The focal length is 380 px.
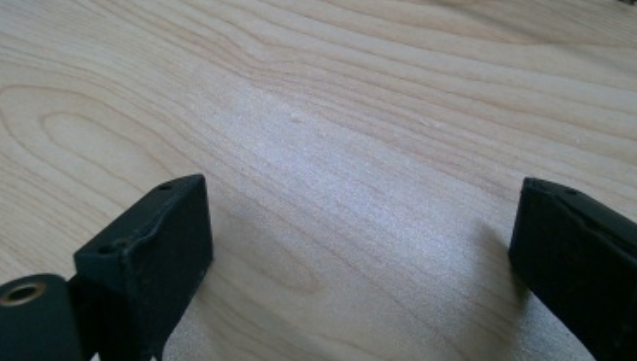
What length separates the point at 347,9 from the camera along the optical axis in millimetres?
145

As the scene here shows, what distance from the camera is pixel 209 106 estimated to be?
0.410 ft

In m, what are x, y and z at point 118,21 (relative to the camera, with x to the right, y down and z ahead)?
(-0.076, -0.061, 0.145)

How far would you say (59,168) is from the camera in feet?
0.380

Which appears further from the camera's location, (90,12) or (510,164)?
(90,12)

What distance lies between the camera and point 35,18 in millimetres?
147

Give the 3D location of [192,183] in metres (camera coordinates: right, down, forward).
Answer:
(-0.028, 0.001, 0.084)

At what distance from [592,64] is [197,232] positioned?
14.3cm

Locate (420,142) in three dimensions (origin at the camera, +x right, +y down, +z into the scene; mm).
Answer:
(32, -12, 116)

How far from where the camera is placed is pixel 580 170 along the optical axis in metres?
0.111

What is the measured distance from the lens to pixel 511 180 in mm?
110

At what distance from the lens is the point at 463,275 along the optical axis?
97mm

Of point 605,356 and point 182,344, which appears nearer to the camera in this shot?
point 605,356

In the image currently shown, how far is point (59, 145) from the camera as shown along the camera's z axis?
0.119 metres

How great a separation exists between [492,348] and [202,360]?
70 millimetres

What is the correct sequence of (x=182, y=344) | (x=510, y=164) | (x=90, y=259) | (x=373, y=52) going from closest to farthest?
(x=90, y=259)
(x=182, y=344)
(x=510, y=164)
(x=373, y=52)

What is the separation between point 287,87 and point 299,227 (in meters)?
0.051

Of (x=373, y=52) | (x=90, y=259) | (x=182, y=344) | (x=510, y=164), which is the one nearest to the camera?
(x=90, y=259)

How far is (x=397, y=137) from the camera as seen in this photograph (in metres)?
0.118

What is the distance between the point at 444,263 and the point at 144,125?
101 mm

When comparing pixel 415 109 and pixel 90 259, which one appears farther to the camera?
pixel 415 109

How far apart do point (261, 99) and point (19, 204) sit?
7.7 cm

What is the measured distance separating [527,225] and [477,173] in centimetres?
3.2
